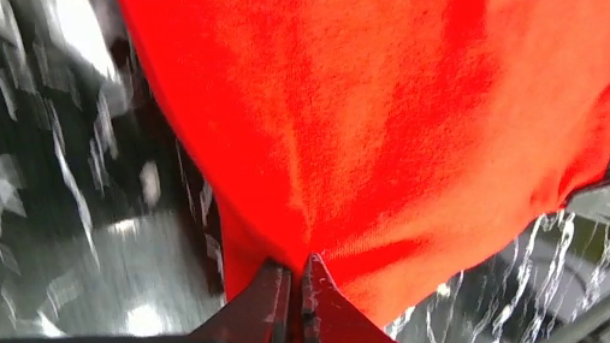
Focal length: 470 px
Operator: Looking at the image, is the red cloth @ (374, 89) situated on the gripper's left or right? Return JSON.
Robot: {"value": "right"}
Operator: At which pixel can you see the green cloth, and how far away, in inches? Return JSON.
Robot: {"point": null, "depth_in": null}
